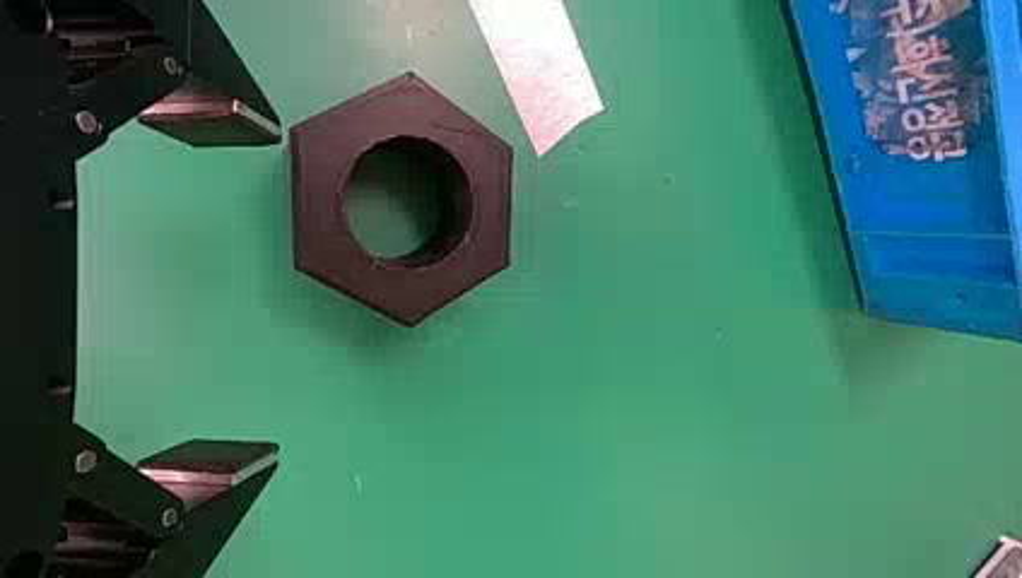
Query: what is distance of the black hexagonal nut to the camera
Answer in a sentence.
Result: Relative to the camera, the black hexagonal nut sits at a depth of 19.6 centimeters.
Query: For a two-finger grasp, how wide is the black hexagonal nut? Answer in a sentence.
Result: A grasp on the black hexagonal nut requires a jaw opening of about 8.3 centimeters.
